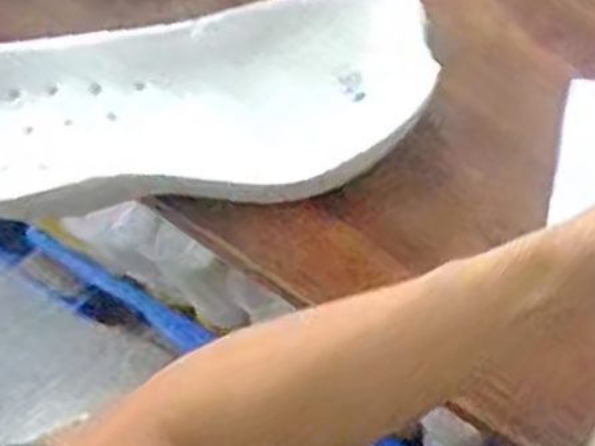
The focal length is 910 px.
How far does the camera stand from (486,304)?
0.393 m

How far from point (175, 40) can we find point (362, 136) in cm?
12.1

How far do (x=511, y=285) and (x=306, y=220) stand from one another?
17.9 centimetres

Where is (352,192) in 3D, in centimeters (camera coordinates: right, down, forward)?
(3.4, -1.7, 54.2)

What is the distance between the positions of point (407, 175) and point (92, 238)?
1.132 ft

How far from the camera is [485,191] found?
54.7 centimetres

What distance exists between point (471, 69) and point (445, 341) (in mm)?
195

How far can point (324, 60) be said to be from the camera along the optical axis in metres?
0.551

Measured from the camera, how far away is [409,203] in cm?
54.6

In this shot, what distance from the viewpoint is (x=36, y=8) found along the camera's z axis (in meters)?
0.643

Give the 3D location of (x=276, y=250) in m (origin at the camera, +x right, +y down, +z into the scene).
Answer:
(-0.010, 0.017, 0.551)

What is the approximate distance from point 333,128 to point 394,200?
55 mm

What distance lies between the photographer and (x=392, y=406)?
0.408 m

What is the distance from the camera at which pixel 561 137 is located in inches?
20.95

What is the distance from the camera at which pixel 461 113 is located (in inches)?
20.76

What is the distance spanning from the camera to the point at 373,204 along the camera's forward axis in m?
0.546

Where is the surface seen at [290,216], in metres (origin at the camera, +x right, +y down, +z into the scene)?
(-0.001, -0.003, 0.545)

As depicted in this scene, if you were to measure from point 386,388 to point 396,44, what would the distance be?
22.2 cm
